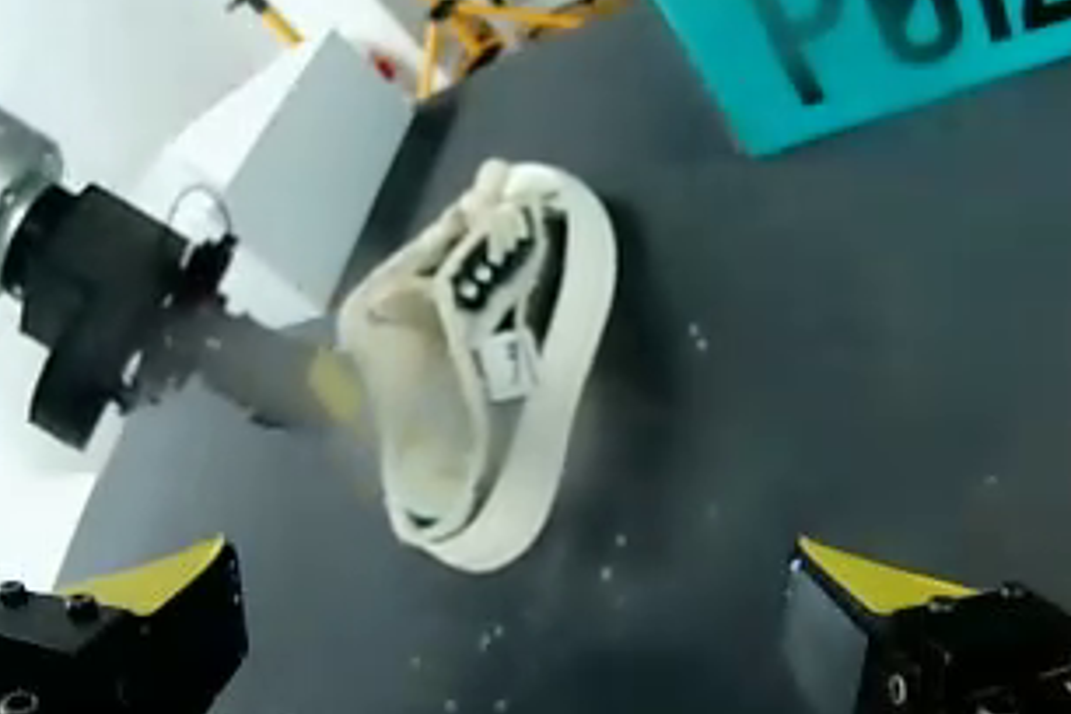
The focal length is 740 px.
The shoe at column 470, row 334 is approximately 13.8 cm in width.
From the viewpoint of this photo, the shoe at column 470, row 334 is 36.8 cm away.
